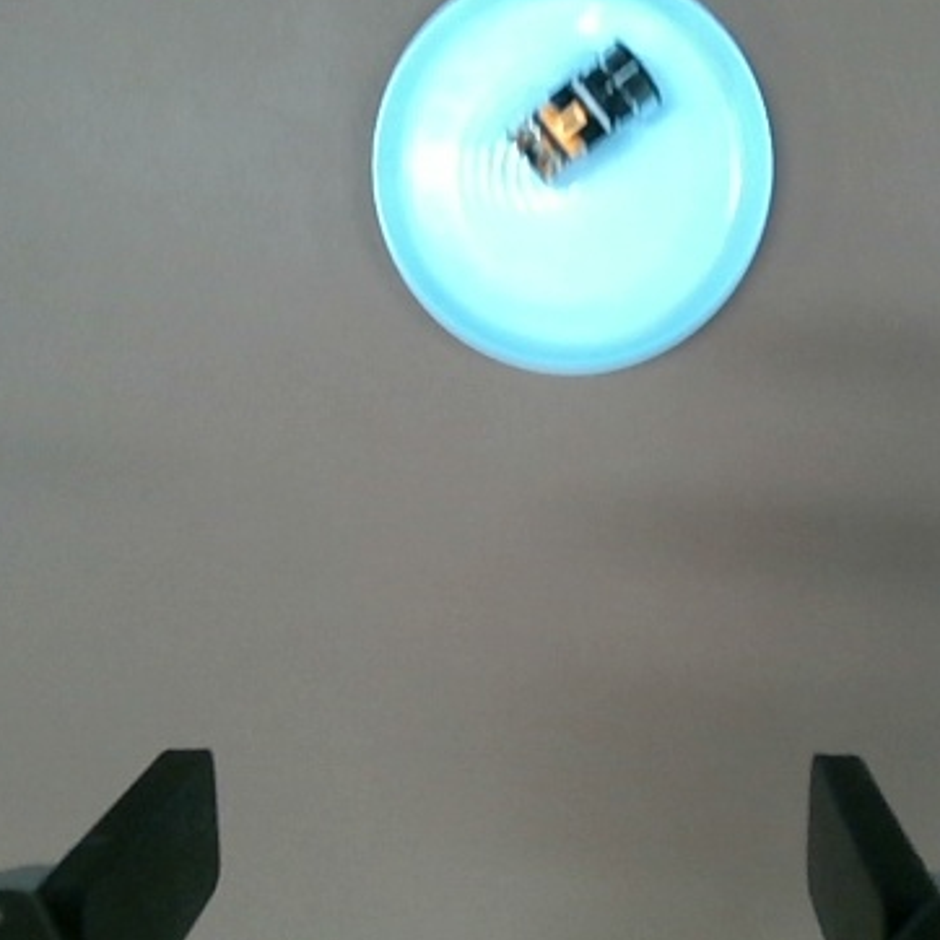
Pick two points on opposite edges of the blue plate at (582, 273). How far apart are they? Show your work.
Actual size ≈ 18.6 cm
Opposite edges: (375, 164), (772, 164)
Size in the image = 772 - 375 = 397 px
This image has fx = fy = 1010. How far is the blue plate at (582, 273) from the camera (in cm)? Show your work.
Depth = focal length * actual size / size in the image = 1010 * 18.6 / 397 = 47.3 cm
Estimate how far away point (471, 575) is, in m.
0.524
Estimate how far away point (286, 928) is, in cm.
56.8
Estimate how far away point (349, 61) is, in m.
0.480
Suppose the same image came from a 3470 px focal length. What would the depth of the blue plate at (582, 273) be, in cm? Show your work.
Depth = focal length * actual size / size in the image = 3470 * 18.6 / 397 = 162.6 cm
